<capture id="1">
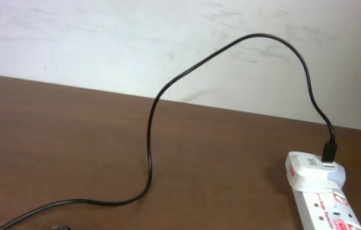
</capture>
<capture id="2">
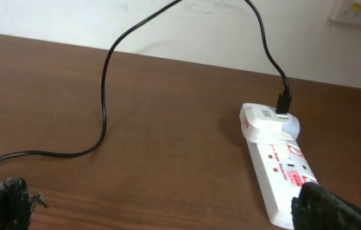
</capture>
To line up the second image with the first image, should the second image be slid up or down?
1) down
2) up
1)
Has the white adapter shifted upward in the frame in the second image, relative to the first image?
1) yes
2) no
1)
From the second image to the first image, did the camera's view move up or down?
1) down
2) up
2)
